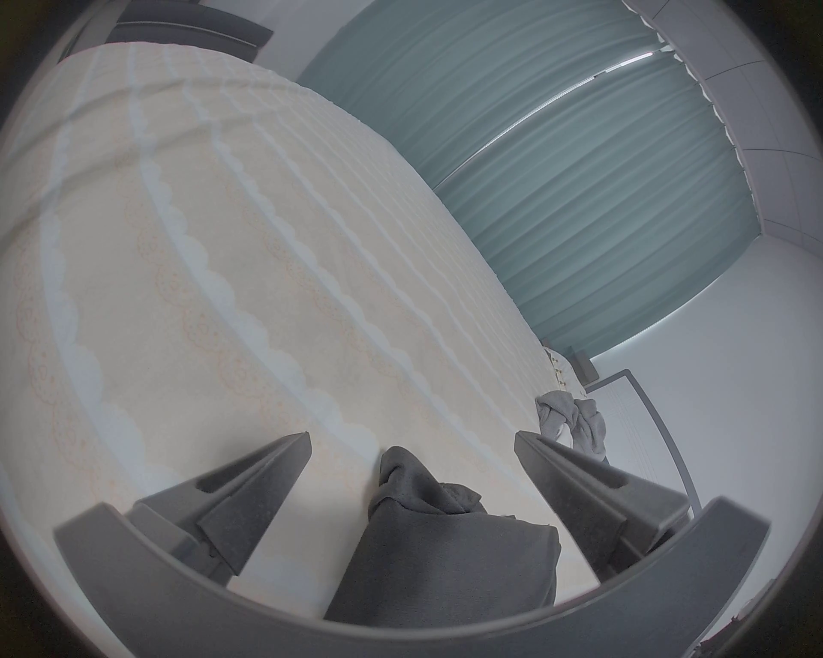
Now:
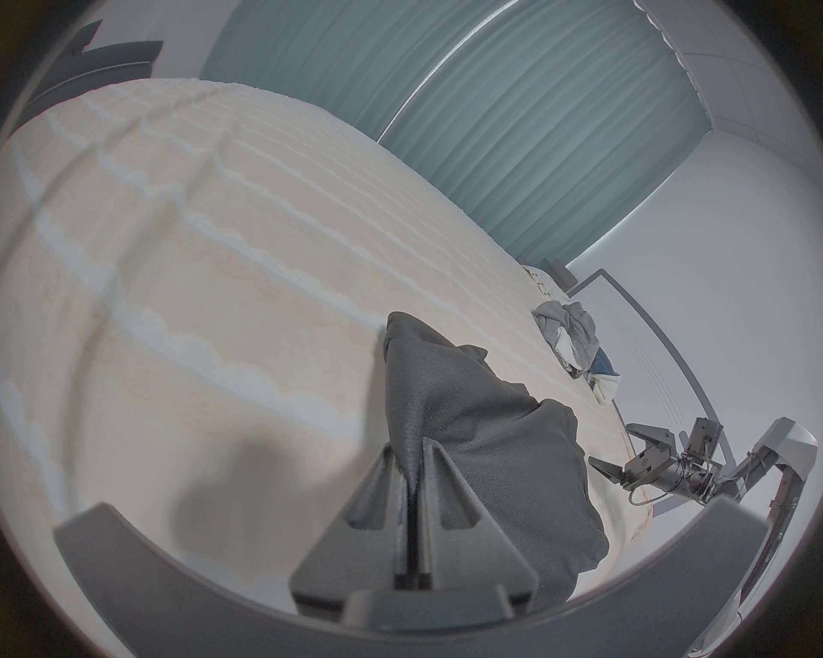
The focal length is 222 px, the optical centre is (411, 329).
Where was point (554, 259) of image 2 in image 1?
[580, 349]
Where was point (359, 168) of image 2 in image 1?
[384, 191]
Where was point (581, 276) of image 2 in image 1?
[603, 373]
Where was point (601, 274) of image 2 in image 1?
[625, 374]
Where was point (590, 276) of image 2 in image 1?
[614, 374]
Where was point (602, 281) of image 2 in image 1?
[625, 382]
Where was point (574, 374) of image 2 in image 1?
hidden
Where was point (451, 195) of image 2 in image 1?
[491, 258]
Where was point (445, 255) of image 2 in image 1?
[438, 301]
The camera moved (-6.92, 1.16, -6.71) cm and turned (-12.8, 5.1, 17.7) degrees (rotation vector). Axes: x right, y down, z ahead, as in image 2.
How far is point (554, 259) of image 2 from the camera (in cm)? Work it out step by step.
Match in image 1: (580, 349)
Lens distortion: too large to triangulate
Depth by eye ≈ 161.2 cm
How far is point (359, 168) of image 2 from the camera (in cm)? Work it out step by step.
Match in image 1: (384, 191)
Lens distortion: too large to triangulate
Depth by eye ≈ 37.4 cm
